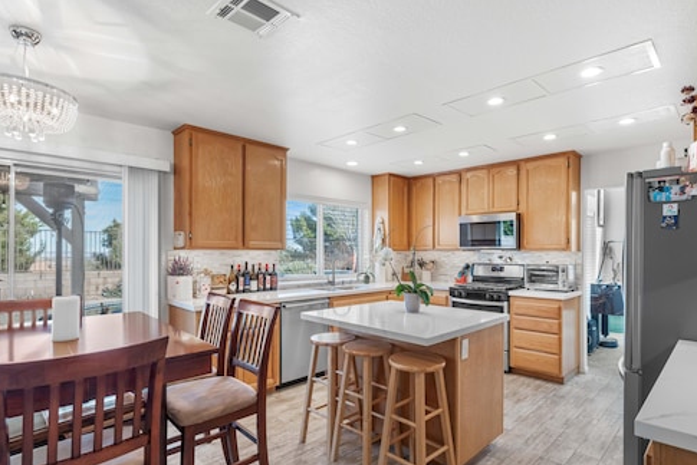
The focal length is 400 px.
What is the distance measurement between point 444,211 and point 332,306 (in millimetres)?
2180

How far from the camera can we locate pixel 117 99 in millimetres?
3052

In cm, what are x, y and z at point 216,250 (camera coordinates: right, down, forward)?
(-130, 19, 408)

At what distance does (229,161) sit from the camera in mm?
3839

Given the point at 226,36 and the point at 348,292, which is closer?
the point at 226,36

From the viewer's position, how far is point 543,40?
202 cm

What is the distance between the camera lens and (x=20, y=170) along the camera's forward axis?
128 inches

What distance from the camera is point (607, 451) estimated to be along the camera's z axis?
2434mm

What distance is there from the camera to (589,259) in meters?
4.82

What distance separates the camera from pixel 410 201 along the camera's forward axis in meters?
5.79

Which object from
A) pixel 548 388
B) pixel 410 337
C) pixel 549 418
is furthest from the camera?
pixel 548 388

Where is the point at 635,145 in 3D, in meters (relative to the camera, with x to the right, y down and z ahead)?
(2.96, -0.89, 3.90)

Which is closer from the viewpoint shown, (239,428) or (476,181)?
(239,428)

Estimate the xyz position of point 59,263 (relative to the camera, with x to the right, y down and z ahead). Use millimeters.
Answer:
(-2321, 258, 3401)

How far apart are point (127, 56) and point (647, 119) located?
374 centimetres

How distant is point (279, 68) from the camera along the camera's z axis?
8.07 ft

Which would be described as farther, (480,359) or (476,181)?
(476,181)

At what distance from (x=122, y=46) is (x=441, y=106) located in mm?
2053

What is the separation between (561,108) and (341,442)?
9.55 feet

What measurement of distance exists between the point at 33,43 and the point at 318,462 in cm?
280

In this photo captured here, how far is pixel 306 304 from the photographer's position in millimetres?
3896

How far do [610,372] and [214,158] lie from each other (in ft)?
15.4

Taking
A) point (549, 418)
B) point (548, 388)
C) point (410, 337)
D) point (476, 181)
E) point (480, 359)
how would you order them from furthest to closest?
point (476, 181) → point (548, 388) → point (549, 418) → point (480, 359) → point (410, 337)
